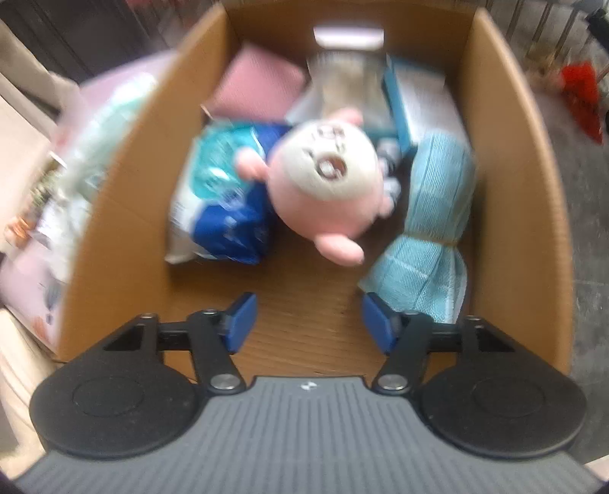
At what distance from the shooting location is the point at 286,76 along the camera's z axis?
0.977ft

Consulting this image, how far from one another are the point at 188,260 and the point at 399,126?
257 millimetres

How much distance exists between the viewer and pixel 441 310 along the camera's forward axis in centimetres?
18.7

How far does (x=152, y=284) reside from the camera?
23.5 cm

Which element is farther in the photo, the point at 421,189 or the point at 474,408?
the point at 421,189

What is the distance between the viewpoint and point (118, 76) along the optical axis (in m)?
0.446

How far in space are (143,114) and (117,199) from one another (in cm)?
7.8

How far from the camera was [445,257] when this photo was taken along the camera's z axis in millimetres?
200

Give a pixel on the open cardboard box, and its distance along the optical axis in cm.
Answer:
(522, 190), 15.6 cm

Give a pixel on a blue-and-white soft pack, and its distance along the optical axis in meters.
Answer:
(225, 213), 0.237 meters

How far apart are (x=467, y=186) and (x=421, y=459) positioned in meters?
0.216

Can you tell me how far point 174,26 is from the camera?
3.497 ft

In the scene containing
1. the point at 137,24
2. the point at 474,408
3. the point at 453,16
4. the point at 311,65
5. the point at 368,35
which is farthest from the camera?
the point at 137,24

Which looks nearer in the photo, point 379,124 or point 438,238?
point 438,238

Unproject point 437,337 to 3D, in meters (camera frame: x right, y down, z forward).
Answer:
(0.041, 0.033, 0.081)

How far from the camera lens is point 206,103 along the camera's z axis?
0.272 meters

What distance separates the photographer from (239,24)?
258 millimetres

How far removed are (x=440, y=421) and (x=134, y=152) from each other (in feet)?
0.836

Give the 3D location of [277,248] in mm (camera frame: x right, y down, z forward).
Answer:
(-31, 11, 266)
